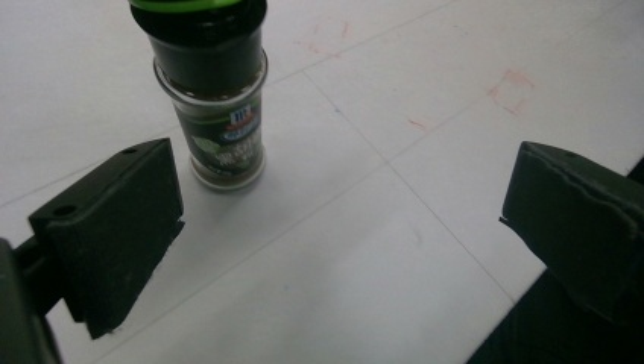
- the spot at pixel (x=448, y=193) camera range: 21 centimetres
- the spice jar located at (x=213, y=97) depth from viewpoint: 12 centimetres
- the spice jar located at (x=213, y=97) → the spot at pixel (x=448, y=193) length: 15 centimetres
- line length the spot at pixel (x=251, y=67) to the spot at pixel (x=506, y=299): 18 centimetres
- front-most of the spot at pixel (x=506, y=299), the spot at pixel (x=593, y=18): the spot at pixel (x=506, y=299)
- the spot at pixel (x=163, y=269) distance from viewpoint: 16 centimetres
